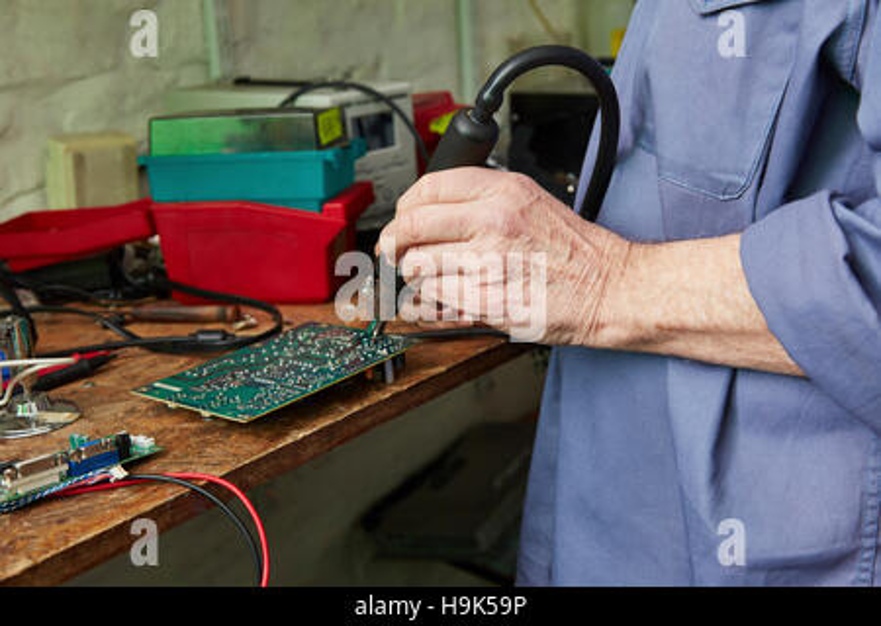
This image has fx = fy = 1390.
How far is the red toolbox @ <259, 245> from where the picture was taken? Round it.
About 40 inches
